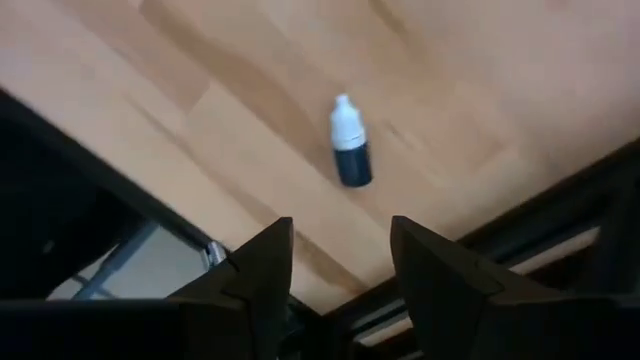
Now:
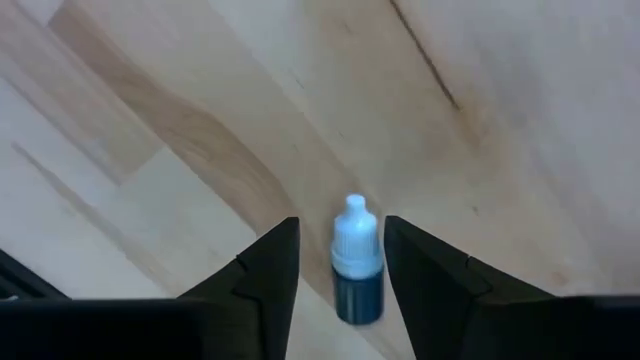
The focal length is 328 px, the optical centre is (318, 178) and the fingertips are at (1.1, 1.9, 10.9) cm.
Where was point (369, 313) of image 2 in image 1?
[364, 175]
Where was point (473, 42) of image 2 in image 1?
out of view
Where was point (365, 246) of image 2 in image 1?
[352, 127]
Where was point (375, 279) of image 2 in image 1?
[362, 149]
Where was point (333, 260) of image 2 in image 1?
[328, 141]
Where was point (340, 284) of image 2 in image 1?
[340, 156]
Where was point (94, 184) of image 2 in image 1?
[172, 116]
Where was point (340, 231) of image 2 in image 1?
[334, 121]
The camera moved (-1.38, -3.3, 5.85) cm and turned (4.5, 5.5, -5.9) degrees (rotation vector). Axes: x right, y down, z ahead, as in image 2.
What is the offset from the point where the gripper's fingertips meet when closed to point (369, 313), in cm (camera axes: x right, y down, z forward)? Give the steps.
Same point in image 1: (364, 175)
Lens distortion: small
With the camera's turn undone = (364, 175) rotated by (-4.5, -5.5, 5.9) degrees = (331, 204)
Shift in y = 204 - 313 = -109 px
Pixels from centre = 204 - 178 = 26 px
Depth = (focal length * move down - pixels from centre * move ahead) / shift = (328 * (-3.3) - 26 * 5.85) / (-109) = (-1082.4 - 152.1) / (-109) = -1234.5 / (-109) = 11.3 cm
Right of the camera = (x - centre x) * depth / focal length = (369 - 318) * 11.3 / 328 = 1.8 cm
Down from the camera = (y - centre y) * depth / focal length = (313 - 178) * 11.3 / 328 = 4.7 cm
Offset = (right, down, depth) - fingertips = (1.8, 4.7, 11.3) - (1.1, 1.9, 10.9) = (0.7, 2.8, 0.4) cm
Is that point where the fingertips would close? no
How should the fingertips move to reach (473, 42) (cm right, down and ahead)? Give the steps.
Same point in image 1: out of view, so can't triangulate
Depth by eye ≈ 9.0 cm
Right of the camera = (x - centre x) * depth / focal length = (473 - 318) * 9.0 / 328 = 4.3 cm
Down from the camera = (y - centre y) * depth / focal length = (42 - 178) * 9.0 / 328 = -3.7 cm
Offset = (right, down, depth) - fingertips = (4.3, -3.7, 9.0) - (1.1, 1.9, 10.9) = (3.2, -5.6, -1.9) cm
Is that point where the fingertips would close? no
